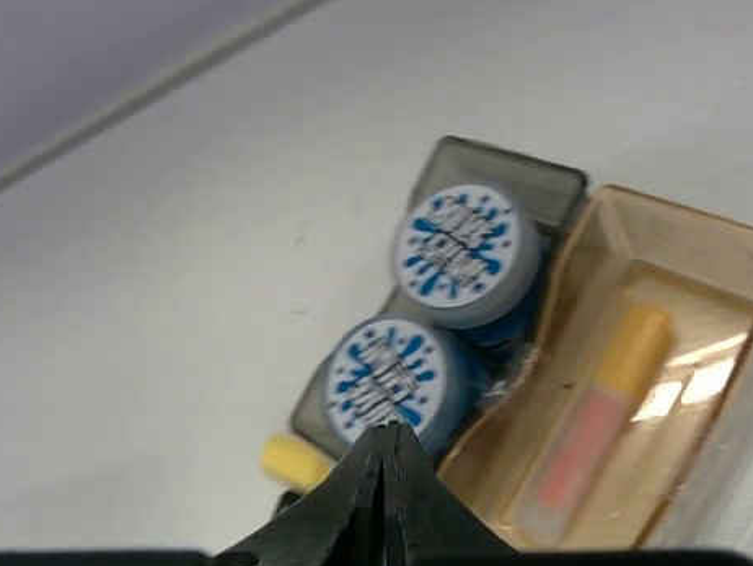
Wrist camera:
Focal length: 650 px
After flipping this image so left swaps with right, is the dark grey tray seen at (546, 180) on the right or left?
left
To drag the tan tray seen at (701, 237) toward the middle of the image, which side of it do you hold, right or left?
left
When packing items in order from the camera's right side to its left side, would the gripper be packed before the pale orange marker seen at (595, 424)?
no
